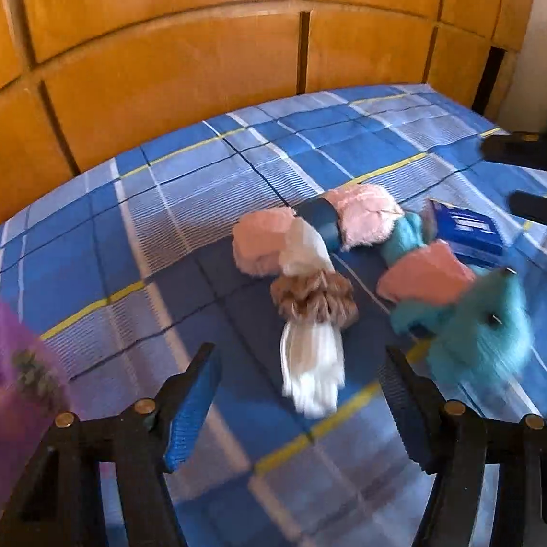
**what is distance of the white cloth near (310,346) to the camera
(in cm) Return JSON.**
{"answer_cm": 16.1}

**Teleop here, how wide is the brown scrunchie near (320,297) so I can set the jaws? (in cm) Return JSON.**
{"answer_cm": 2.8}

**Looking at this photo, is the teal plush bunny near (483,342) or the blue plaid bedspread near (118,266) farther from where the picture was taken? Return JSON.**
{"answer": "blue plaid bedspread"}

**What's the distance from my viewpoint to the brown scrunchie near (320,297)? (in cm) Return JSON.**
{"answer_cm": 16.6}

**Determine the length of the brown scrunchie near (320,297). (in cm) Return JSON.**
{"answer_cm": 5.1}

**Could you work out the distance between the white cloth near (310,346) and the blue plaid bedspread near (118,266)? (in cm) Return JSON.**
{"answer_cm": 16.8}

